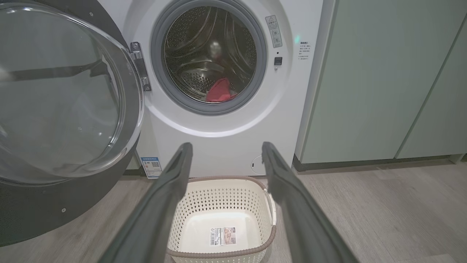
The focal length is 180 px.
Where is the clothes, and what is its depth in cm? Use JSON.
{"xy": [219, 91], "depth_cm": 74.9}
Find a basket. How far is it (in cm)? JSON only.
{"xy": [222, 197], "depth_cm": 61.7}
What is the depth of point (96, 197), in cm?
38.4
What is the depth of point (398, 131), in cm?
66.6
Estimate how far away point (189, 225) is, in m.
0.590
